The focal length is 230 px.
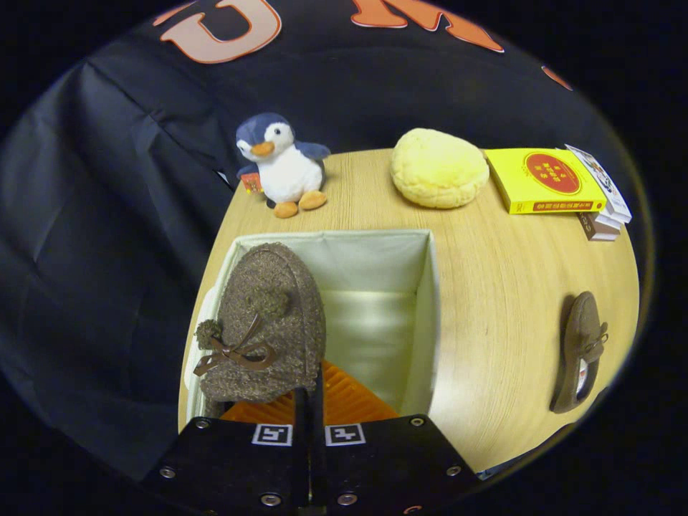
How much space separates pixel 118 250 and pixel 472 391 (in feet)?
2.91

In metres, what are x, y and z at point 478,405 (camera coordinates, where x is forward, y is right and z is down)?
(0.219, 0.197, 0.225)

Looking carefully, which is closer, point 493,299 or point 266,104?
point 493,299

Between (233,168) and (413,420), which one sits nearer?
(413,420)

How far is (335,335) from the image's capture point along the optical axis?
12.13 inches

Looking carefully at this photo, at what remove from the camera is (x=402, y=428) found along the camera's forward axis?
0.06 meters

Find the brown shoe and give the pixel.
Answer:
(268, 322)

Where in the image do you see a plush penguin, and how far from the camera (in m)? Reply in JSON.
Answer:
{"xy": [282, 165], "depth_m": 0.380}

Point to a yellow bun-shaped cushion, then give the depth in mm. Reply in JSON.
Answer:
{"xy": [439, 168], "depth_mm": 310}

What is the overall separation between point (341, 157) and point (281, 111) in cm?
24.3

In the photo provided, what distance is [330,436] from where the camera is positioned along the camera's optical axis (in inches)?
2.27

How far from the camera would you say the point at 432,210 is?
0.40m

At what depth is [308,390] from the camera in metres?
0.10

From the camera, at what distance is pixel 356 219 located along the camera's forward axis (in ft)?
1.40

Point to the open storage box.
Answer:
[429,302]

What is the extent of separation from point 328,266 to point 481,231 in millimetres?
277

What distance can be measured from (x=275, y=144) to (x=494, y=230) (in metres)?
0.40

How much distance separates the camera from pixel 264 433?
2.19 inches

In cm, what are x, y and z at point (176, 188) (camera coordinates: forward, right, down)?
(62.6, -56.1, -28.8)

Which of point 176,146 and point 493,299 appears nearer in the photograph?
point 493,299

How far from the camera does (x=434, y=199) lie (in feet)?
1.14

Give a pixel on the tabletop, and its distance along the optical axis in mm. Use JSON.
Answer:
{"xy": [504, 287], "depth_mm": 301}
